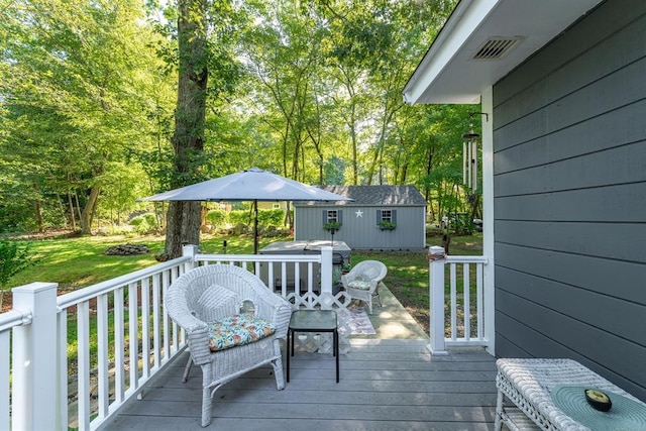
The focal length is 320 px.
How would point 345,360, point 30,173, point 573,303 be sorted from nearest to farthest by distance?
point 573,303 → point 345,360 → point 30,173

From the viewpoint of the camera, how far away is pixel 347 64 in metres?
5.36

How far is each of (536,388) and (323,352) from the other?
193cm

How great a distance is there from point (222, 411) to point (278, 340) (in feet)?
1.94

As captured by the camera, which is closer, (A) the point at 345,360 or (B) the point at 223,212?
(A) the point at 345,360

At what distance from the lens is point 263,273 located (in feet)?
16.5

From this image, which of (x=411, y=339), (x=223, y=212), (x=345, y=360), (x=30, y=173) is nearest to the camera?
(x=345, y=360)

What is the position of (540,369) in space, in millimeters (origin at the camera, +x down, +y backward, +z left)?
(850, -1741, -1197)

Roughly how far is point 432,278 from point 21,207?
18940 mm

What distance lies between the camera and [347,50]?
16.1 ft

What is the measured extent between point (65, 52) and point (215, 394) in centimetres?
1065

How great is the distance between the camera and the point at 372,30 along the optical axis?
189 inches

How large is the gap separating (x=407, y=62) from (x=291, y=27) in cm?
497

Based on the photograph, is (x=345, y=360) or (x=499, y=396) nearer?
(x=499, y=396)

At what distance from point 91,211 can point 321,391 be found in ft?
64.3

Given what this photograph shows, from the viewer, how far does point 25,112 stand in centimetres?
1061

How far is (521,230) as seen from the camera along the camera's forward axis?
8.72 ft

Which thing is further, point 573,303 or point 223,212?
point 223,212

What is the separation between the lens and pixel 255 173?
343 cm

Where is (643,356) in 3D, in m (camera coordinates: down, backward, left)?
(0.71, -1.58, -1.60)

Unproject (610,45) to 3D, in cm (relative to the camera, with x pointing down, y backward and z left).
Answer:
(-94, -175, -159)

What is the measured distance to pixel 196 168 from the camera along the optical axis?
518cm

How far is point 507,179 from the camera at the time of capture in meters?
2.88
